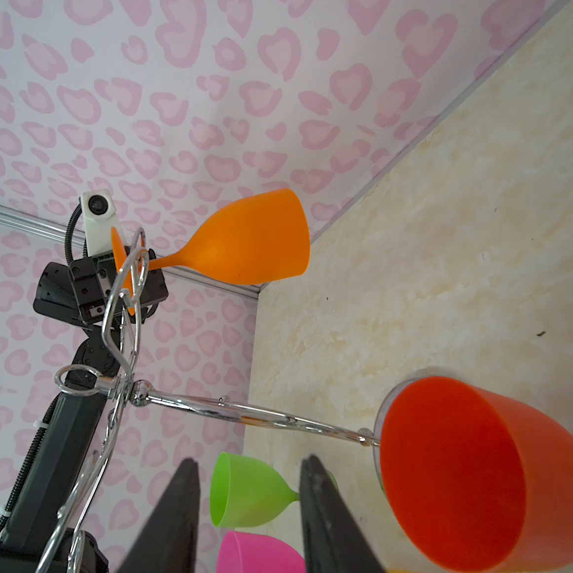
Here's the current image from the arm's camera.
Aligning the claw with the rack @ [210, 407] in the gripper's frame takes 2.5 cm to the left and 10.8 cm down.
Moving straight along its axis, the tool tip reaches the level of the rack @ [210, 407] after 13.1 cm.
